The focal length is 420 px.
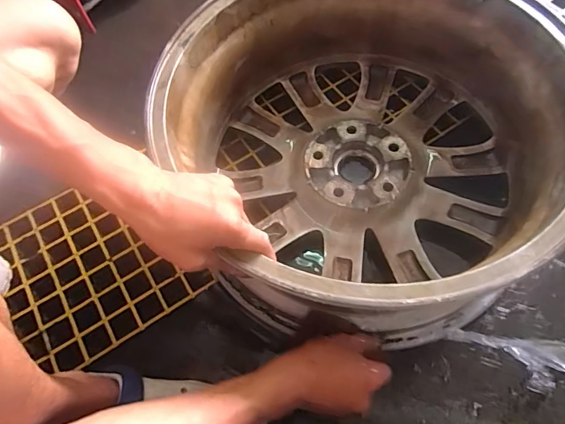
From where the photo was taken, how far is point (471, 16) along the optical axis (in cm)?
55.3

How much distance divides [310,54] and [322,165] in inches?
8.12

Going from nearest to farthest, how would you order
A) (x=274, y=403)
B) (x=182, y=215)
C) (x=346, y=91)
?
1. (x=182, y=215)
2. (x=274, y=403)
3. (x=346, y=91)

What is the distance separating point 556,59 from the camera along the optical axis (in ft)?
1.54

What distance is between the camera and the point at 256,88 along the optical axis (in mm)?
660

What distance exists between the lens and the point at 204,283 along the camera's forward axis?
1.876ft

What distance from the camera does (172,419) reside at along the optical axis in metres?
0.34

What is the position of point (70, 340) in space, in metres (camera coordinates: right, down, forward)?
(-0.273, 0.165, 0.550)

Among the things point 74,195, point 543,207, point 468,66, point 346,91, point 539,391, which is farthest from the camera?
point 346,91

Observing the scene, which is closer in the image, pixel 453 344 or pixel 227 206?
pixel 227 206

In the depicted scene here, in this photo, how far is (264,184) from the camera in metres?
0.60

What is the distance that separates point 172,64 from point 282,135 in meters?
0.21

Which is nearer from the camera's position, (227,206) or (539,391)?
(227,206)

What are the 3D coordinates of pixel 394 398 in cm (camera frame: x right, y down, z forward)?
(13.0, 21.5, 48.9)

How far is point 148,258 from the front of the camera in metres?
0.60

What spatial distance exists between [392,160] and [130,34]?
1.949ft

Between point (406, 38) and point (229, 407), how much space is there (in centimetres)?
56.1

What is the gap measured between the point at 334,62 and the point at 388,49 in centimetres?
9.0

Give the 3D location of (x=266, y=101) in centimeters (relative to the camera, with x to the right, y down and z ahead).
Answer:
(-2.7, -19.2, 72.1)

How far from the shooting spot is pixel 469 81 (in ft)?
1.99

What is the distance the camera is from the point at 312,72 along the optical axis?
0.69 m

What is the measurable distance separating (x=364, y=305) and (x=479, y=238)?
275 mm

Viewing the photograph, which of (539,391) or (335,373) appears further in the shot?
(539,391)
